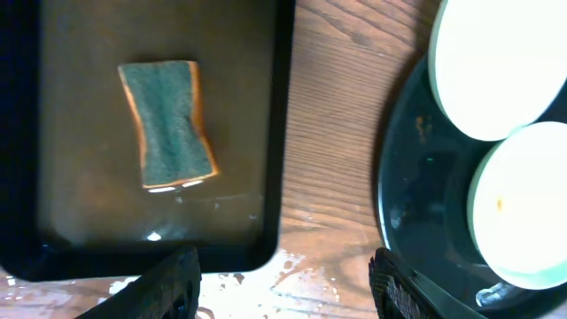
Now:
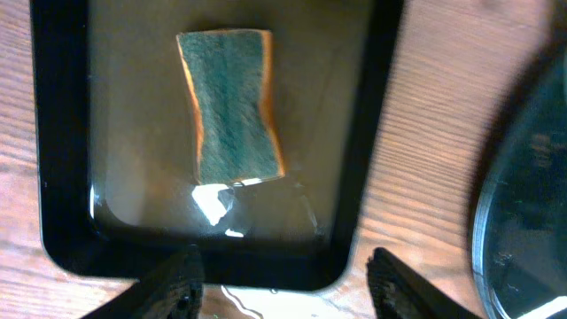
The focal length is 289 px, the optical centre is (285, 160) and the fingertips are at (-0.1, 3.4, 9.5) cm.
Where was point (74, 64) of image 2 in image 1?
[25, 92]
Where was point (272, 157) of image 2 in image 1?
[205, 158]
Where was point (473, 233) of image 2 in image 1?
[378, 212]
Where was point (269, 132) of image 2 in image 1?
[201, 138]
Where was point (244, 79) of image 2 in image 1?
[177, 97]
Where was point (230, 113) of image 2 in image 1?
[167, 125]
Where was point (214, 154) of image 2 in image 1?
[156, 159]
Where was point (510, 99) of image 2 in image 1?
[386, 106]
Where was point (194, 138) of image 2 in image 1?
[138, 148]
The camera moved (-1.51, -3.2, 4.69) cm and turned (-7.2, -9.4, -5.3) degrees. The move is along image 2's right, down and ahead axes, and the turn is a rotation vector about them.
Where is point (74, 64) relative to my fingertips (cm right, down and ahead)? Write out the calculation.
Same point in image 1: (25, 92)
Lens distortion: small
With the camera's turn undone = (25, 92) rotated by (7.2, 9.4, 5.3) degrees = (100, 43)
Disparity in x = 100 - 74 = 26 px
Pixels from centre = 100 - 285 = -185 px
Depth = (focal length * move right - pixels from centre * move ahead) / disparity = (289 * (-1.51) - (-185) * 4.69) / 26 = (-436.39 - (-867.65)) / 26 = 431.26 / 26 = 16.6 cm
Right of the camera: about -12.3 cm
Down from the camera: about -5.6 cm
From the fingertips = (right, down, depth) - fingertips = (-12.3, -5.6, 16.6) - (-0.1, 3.4, 9.5) = (-12.2, -9.0, 7.1) cm
Is that point where the fingertips would close? no
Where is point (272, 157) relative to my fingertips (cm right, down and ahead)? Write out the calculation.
Same point in image 1: (205, 158)
Lens distortion: small
With the camera's turn undone = (205, 158) rotated by (7.2, 9.4, 5.3) degrees = (256, 117)
Disparity in y = 117 - 157 = -40 px
Pixels from centre = 117 - 160 = -43 px
Depth = (focal length * move down - pixels from centre * move ahead) / disparity = (289 * (-3.2) - (-43) * 4.69) / (-40) = (-924.8 - (-201.67)) / (-40) = -723.13 / (-40) = 18.1 cm
Right of the camera = (x - centre x) * depth / focal length = (272 - 285) * 18.1 / 289 = -0.8 cm
Down from the camera = (y - centre y) * depth / focal length = (157 - 160) * 18.1 / 289 = -0.2 cm
From the fingertips = (right, down, depth) - fingertips = (-0.8, -0.2, 18.1) - (-0.1, 3.4, 9.5) = (-0.7, -3.6, 8.6) cm
Is that point where the fingertips would close? no
